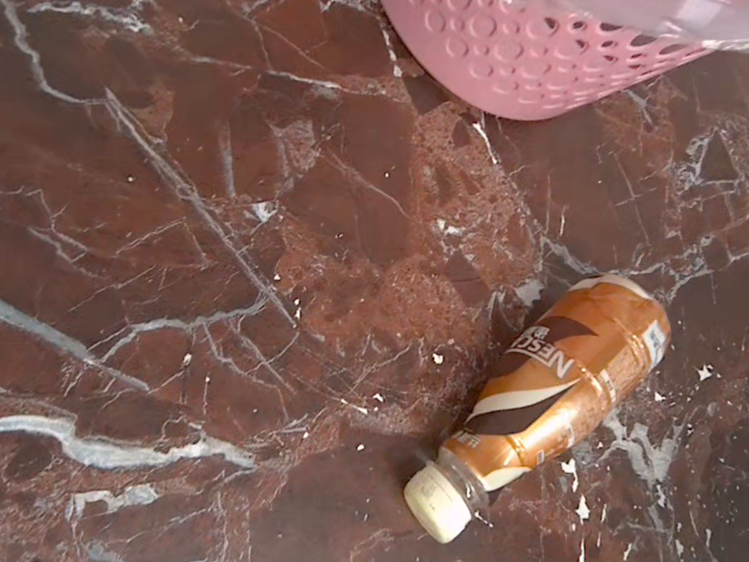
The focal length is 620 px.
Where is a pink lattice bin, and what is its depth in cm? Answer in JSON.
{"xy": [525, 62], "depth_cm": 32.4}
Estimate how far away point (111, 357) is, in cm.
27.8
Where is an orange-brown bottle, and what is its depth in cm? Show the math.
Location: (580, 359)
Opposite edges: (420, 521), (645, 292)
Size in the image = √((645 − 420)² + (521 − 292)²) = 321 px
Physical size ≈ 16.4 cm
Depth = focal length × physical size / size in the image = 620 × 16.4 / 321 = 31.7 cm
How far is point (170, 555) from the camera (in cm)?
27.3
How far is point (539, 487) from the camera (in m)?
0.360
